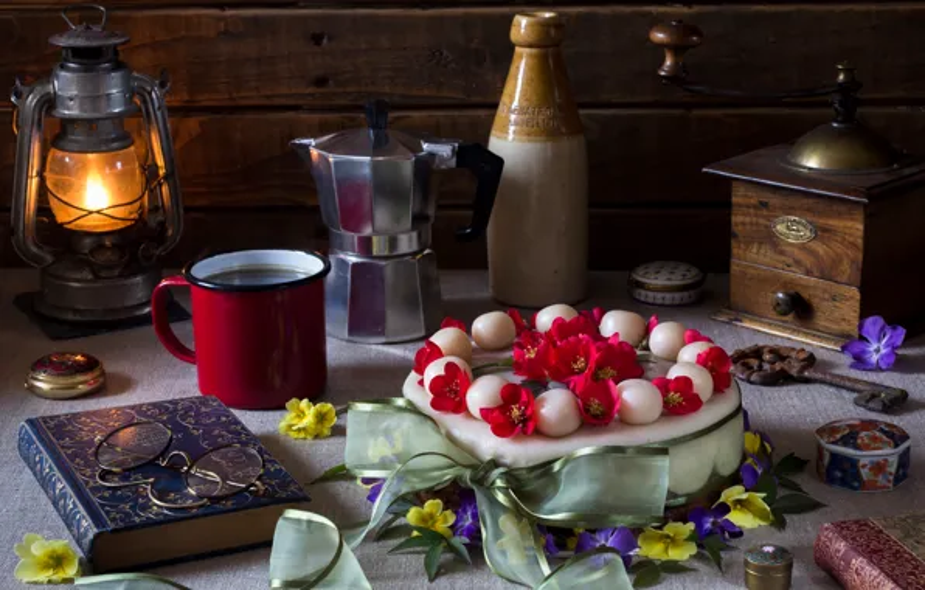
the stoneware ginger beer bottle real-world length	0.2 m.
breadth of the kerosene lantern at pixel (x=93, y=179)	0.1 m.
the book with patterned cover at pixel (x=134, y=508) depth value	1.1 m.
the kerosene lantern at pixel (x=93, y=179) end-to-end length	0.2 m.
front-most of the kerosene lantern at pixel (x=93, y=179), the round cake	The round cake.
